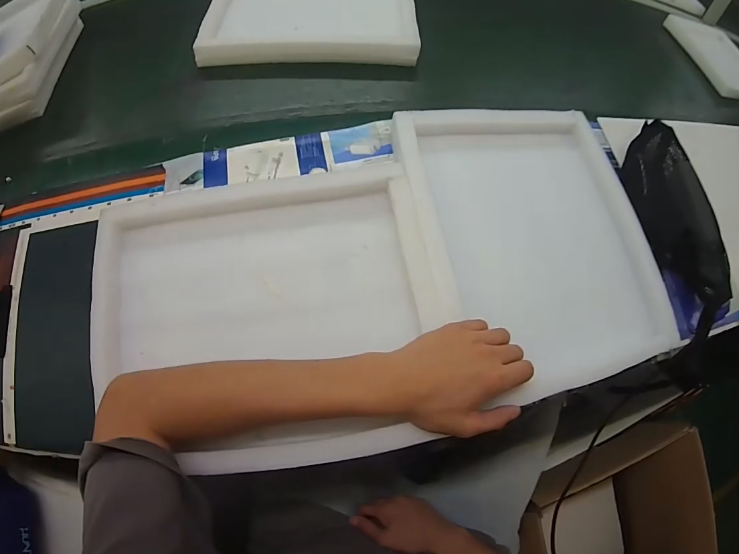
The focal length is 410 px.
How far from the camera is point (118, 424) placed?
0.264 m

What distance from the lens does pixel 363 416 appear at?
314 mm

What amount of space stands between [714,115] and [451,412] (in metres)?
0.929

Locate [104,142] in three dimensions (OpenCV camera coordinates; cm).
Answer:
(-39.2, -18.8, 48.5)

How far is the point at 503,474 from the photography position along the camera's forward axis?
23.27 inches

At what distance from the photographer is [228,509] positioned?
530 mm

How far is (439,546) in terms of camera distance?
1.420ft

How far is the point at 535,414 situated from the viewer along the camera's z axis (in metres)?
0.596

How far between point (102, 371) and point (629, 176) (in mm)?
692

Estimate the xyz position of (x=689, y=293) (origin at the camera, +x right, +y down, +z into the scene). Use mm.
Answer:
(452, 32, 451)

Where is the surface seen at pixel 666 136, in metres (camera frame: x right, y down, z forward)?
(0.474, -0.218, 0.501)

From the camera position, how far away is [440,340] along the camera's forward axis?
34.1 cm

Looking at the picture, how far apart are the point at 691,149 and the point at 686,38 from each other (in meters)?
0.635

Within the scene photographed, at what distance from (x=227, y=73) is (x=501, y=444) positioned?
73.2 cm

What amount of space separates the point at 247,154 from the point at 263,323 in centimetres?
22.6

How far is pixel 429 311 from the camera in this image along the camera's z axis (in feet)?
1.278

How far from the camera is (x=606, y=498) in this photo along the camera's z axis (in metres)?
0.864
